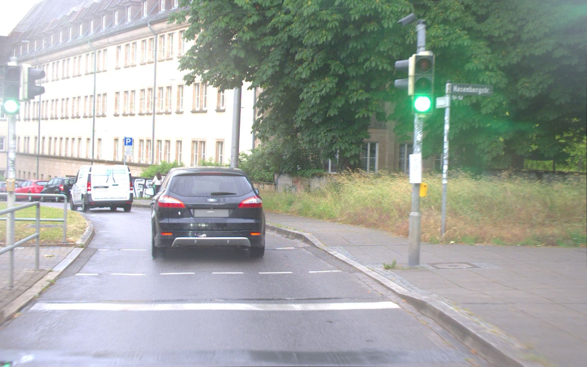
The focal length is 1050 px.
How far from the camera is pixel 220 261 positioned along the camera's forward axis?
53.6ft

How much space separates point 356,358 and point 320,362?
1.09 ft

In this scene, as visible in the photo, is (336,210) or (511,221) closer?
(511,221)

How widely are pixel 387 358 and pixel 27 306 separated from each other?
4.37 m

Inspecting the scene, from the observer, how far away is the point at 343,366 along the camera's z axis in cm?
816

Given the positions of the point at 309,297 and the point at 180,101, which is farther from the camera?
the point at 180,101

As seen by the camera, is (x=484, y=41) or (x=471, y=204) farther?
(x=484, y=41)

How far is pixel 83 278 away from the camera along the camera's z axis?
14.0 m

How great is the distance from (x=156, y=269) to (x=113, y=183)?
25.3 meters

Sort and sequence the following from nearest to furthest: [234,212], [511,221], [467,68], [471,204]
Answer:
[234,212] → [511,221] → [471,204] → [467,68]

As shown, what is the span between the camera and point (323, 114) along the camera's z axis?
33758 mm

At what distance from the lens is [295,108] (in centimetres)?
3627

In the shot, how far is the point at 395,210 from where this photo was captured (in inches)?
933

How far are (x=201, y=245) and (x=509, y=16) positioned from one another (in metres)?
17.8

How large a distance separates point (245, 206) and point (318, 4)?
48.4 feet

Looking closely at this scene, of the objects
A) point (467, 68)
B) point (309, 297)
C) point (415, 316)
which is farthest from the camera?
point (467, 68)

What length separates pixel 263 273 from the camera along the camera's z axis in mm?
15057

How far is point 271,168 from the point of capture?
54.1 meters

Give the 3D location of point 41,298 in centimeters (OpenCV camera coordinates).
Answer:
(-278, 132, 1164)

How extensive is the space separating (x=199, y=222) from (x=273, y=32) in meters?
19.9

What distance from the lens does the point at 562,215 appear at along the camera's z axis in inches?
774

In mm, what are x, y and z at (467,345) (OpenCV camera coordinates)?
(1485, 1391, 8844)

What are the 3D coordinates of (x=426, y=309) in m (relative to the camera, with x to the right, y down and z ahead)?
(1.38, 1.32, 10.71)
